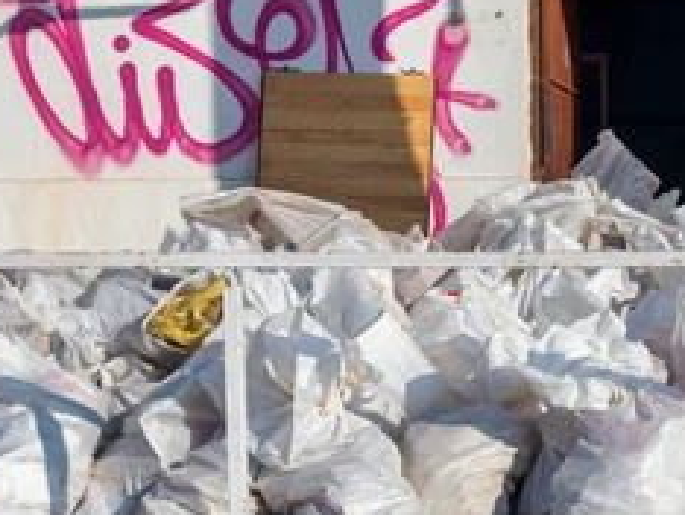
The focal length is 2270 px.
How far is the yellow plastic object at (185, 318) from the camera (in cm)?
625.4
